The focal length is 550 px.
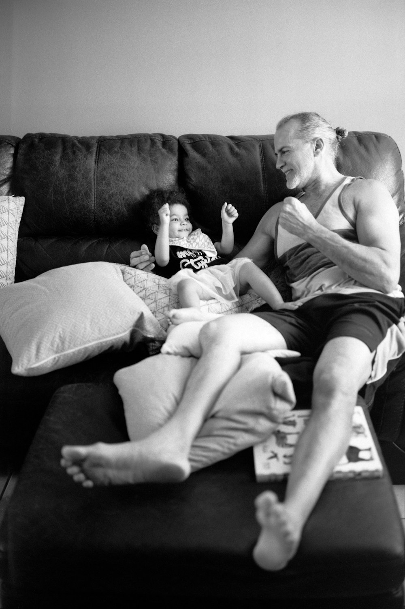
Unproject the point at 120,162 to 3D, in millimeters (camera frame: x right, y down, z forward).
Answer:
(-328, -563, 2191)

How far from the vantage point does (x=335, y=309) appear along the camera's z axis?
1590 mm

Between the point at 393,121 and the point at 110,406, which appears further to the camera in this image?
the point at 393,121

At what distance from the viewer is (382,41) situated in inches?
99.1

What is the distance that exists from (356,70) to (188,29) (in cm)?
79

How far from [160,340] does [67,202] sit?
2.66ft

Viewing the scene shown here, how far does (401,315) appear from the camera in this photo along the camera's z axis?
163 cm

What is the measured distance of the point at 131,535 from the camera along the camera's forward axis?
1.05 m

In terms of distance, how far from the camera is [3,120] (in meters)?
2.61

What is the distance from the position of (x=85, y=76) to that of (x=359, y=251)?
1.64 m

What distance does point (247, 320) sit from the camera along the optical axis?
1.51 metres

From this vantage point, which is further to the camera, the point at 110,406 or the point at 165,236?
the point at 165,236

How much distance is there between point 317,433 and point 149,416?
37 centimetres

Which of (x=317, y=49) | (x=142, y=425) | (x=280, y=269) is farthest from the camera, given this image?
(x=317, y=49)

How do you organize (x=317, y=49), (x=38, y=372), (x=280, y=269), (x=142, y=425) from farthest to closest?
1. (x=317, y=49)
2. (x=280, y=269)
3. (x=38, y=372)
4. (x=142, y=425)

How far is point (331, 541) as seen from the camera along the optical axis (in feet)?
3.35

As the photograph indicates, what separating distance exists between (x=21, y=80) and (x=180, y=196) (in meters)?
1.05

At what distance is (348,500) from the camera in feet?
3.58

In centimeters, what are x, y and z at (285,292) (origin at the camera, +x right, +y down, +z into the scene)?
(30, -4, 200)

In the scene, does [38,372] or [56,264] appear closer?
[38,372]

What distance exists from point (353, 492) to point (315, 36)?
214cm

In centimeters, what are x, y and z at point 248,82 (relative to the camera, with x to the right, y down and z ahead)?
(21, -103, 255)

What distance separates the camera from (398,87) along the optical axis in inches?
100
